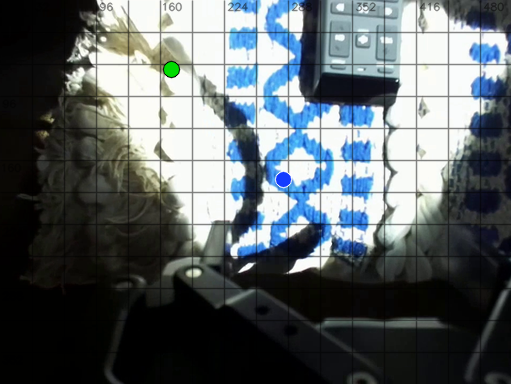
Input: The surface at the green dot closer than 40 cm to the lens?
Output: yep
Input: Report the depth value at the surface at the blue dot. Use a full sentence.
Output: The estimated depth of the surface at the blue dot from the camera is 21.6 cm.
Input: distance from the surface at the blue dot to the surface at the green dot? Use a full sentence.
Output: Measured in 3D, the distance from the surface at the blue dot to the surface at the green dot is 8.6 cm.
